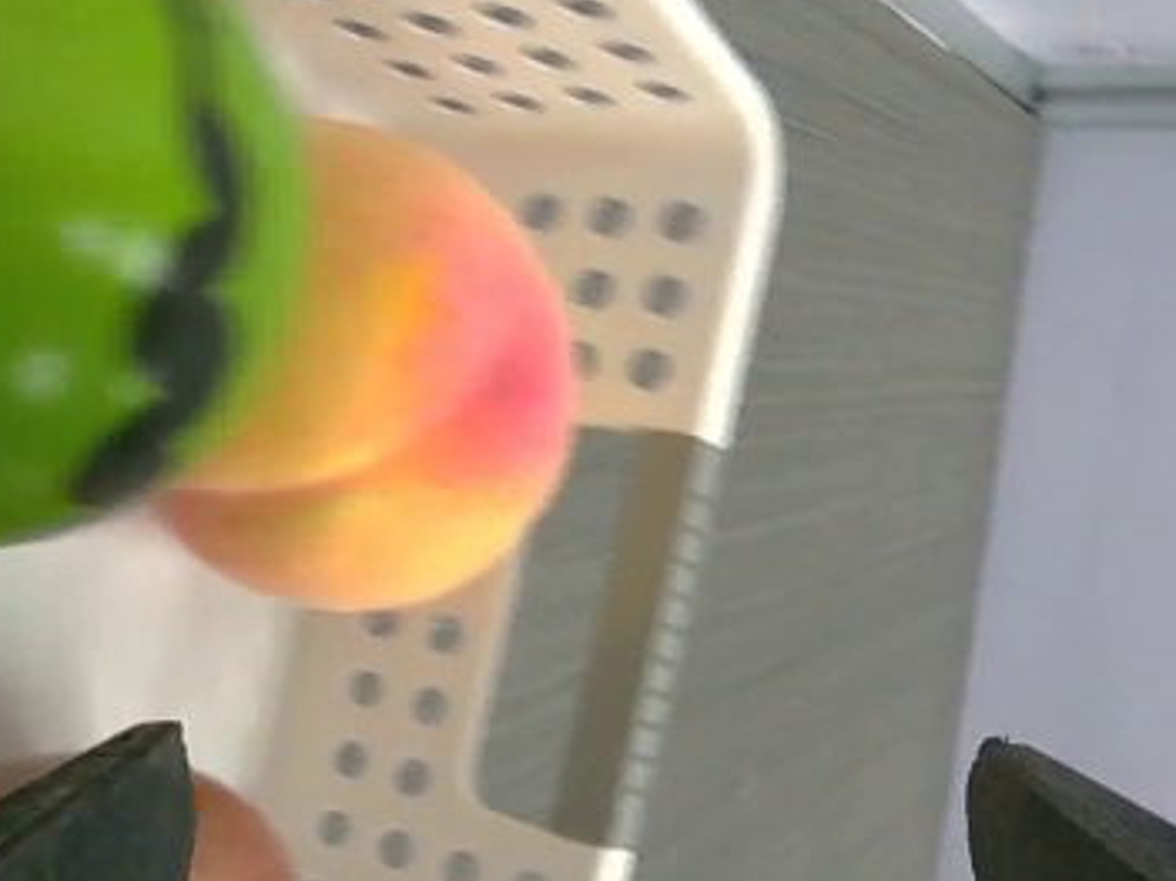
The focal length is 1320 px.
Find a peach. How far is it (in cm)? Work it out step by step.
Pixel: (420, 276)
Opposite edges: (350, 472), (458, 169)
Span in the image = √((458 − 350)² + (472 − 169)²) = 322 px
Real span ≈ 5.0 cm
Depth = focal length × real span ÷ span in the image = 1320 × 5.0 ÷ 322 = 20.5 cm
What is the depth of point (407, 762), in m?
0.264
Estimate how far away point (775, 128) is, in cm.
43.7
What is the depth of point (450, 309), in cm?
19.2
